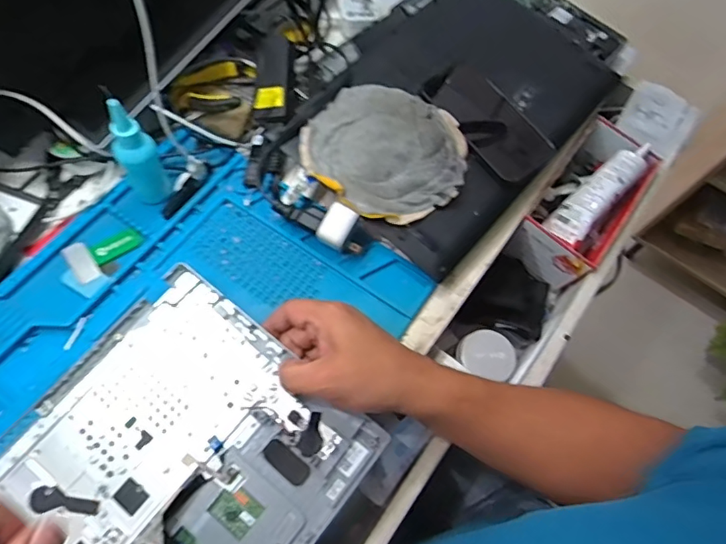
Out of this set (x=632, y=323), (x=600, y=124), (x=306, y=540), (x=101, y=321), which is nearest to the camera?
(x=306, y=540)

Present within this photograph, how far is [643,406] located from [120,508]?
47.97 inches

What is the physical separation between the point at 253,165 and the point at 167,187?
8.8cm

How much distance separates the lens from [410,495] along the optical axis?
45.5 centimetres

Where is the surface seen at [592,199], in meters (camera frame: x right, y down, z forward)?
(0.253, -0.080, 0.569)

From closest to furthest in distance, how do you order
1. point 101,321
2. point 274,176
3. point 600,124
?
point 101,321, point 274,176, point 600,124

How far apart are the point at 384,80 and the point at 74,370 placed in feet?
1.361

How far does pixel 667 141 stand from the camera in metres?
0.640

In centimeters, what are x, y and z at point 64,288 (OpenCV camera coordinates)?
(-27.4, 1.5, 47.3)

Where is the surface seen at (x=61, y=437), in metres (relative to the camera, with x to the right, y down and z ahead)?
(-0.237, 0.130, 0.404)

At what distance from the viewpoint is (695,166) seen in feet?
3.537

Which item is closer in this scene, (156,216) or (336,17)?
(156,216)

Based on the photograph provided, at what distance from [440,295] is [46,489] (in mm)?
364

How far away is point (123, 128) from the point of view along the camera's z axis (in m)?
0.437

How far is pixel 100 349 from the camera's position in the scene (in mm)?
426

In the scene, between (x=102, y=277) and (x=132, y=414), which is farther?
(x=102, y=277)

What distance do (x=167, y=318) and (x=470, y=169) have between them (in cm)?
32.3

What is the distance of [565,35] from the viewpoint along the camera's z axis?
2.060 feet

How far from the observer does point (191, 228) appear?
0.507 meters

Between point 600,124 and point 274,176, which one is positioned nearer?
point 274,176

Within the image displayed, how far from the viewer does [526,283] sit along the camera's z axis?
0.597 metres

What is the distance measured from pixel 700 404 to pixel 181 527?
49.77 inches

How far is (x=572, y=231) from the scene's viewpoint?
0.565 meters
